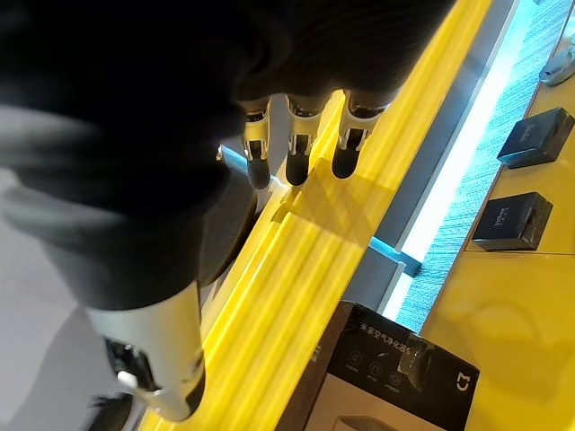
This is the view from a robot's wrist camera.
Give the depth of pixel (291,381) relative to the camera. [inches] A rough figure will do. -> 7 in
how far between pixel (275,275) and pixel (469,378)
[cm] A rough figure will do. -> 46 cm
